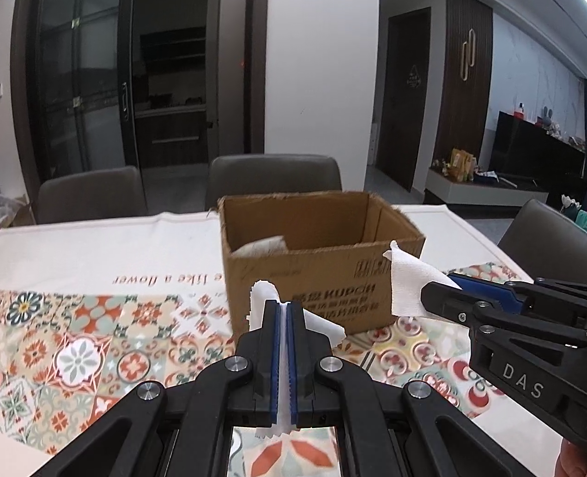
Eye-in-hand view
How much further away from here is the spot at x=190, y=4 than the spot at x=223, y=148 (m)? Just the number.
0.71

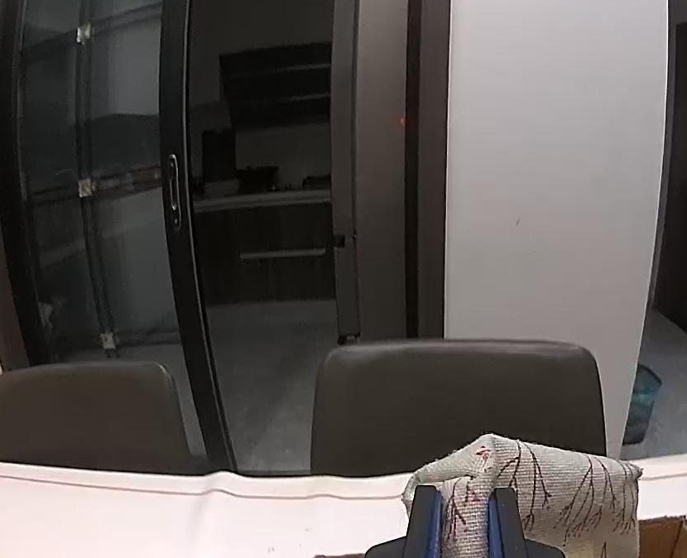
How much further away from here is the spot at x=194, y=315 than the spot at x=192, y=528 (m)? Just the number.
1.03

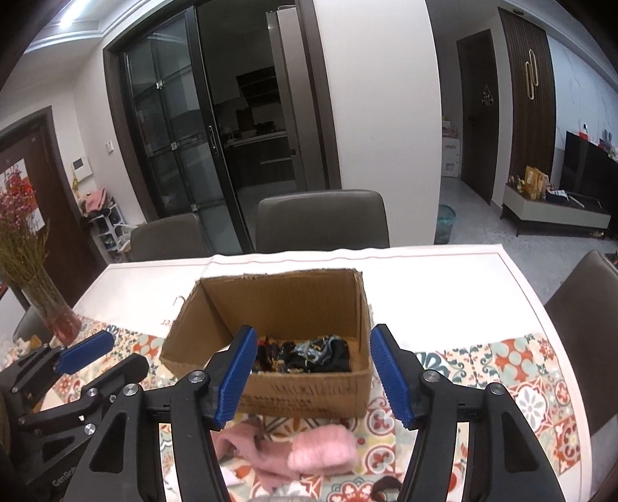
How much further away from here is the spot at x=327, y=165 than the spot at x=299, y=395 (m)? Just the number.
1.07

